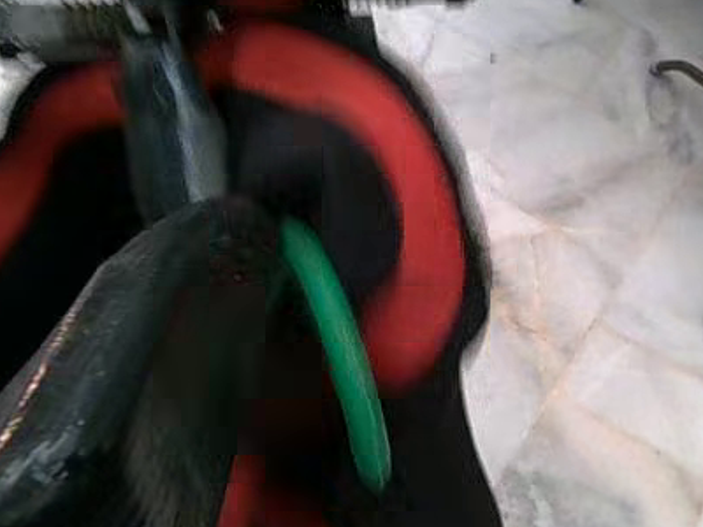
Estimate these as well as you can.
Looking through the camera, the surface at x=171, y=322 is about 0.07 metres away.
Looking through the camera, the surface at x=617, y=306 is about 0.99 metres away.
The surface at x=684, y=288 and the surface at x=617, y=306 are 0.12 metres apart.
